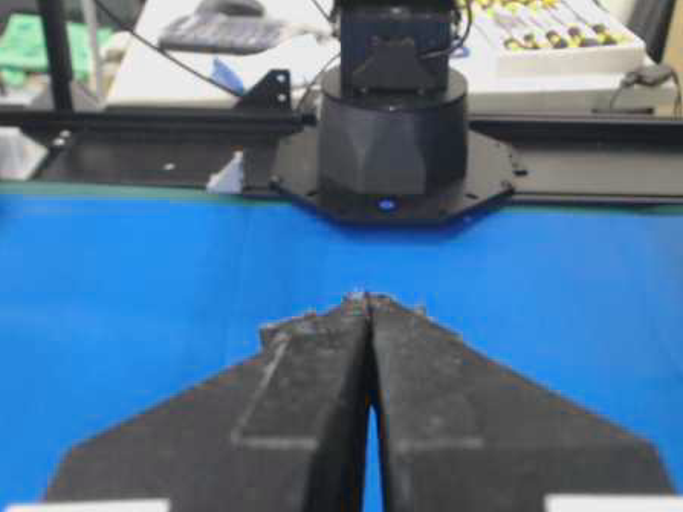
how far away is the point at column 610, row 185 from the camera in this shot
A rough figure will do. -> The depth is 0.87 m.
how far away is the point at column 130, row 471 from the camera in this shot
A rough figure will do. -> The depth is 0.08 m.
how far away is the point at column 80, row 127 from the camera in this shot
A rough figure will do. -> The depth is 0.97 m.
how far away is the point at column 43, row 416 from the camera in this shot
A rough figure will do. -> The depth is 0.59 m.
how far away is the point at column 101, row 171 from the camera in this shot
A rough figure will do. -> The depth is 0.89 m.
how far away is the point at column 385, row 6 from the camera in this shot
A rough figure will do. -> The depth is 0.76 m.
